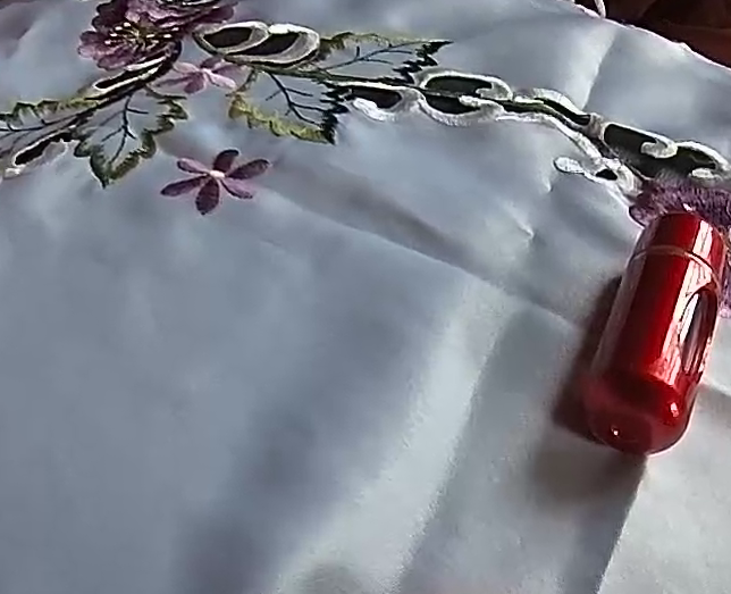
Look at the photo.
sensor-to-surface at column 194, row 534 distance (cm):
12.6
the surface at column 182, row 245 depth (from camera) (cm):
17.7
line length the surface at column 194, row 534 to the surface at column 50, row 310 (cm):
7.1
closer one (the surface at column 502, row 49, the surface at column 624, row 395):
surface at column 624, row 395
